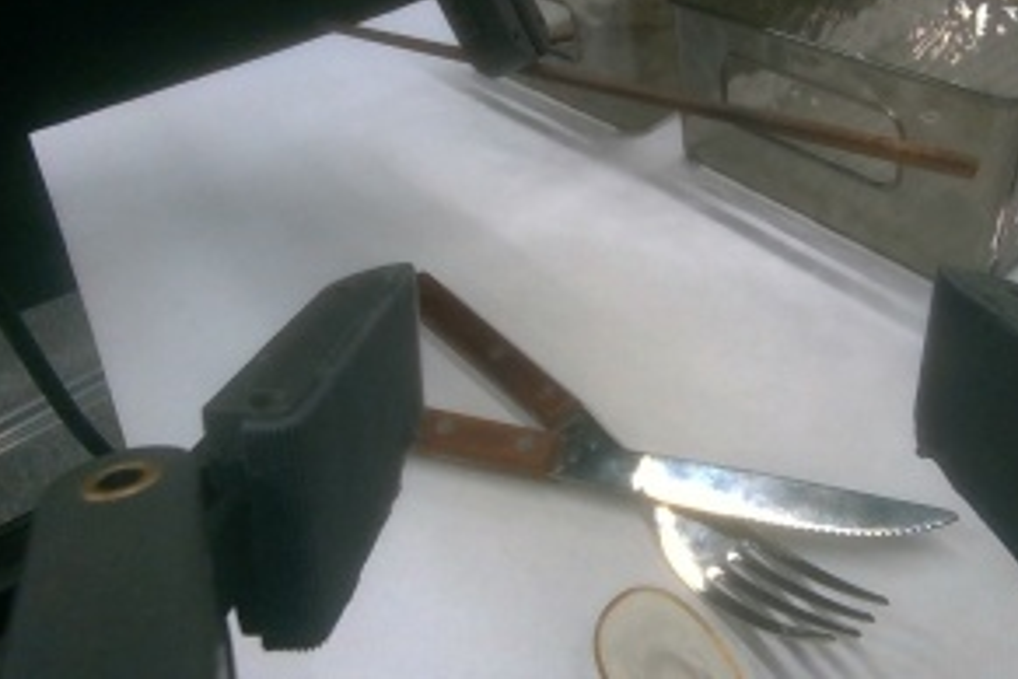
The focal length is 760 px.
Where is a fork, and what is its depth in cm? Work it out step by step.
Position in the image: (743, 572)
Opposite edges: (659, 534), (857, 630)
Size in the image = √((857 − 659)² + (630 − 534)²) = 220 px
Real size ≈ 5.4 cm
Distance from the camera = focal length × real size ÷ size in the image = 760 × 5.4 ÷ 220 = 18.7 cm
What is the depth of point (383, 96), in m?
0.46
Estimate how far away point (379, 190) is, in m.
0.37
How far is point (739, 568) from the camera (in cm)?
19.6
